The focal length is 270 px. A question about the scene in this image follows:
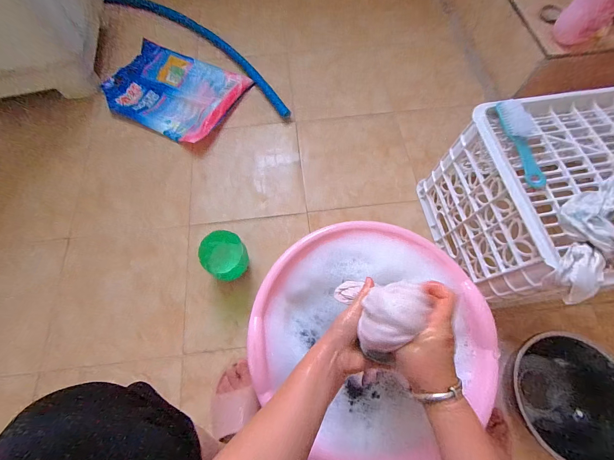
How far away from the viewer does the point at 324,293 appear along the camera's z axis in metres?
0.500

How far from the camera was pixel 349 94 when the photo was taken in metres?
0.868

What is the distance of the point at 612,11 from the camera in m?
0.628

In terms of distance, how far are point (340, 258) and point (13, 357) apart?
0.825 m

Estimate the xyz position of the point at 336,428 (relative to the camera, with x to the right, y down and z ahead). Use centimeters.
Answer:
(4.7, 31.7, 43.8)

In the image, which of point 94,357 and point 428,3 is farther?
point 428,3

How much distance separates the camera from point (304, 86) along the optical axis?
87.7 cm

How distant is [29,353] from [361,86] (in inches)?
45.74

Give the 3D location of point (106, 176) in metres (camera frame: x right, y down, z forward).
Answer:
(-0.561, -0.150, 0.767)

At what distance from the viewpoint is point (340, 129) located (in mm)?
824

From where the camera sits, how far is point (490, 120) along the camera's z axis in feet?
1.620

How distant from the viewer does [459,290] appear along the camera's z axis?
1.539 feet

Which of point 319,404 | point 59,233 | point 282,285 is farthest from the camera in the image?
point 59,233

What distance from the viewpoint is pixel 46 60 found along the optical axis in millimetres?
765

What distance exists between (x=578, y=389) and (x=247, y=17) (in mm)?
1459

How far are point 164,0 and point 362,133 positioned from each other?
974mm

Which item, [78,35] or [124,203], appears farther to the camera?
[78,35]

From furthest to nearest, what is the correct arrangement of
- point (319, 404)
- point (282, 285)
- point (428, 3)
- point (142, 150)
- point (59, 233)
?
1. point (428, 3)
2. point (142, 150)
3. point (59, 233)
4. point (282, 285)
5. point (319, 404)

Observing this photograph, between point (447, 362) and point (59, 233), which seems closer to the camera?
point (447, 362)

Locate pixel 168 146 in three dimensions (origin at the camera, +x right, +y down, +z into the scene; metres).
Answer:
(-0.401, -0.243, 0.797)

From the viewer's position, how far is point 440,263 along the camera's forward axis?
0.487 meters

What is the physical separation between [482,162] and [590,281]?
0.239 meters

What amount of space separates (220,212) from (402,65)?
0.769 metres
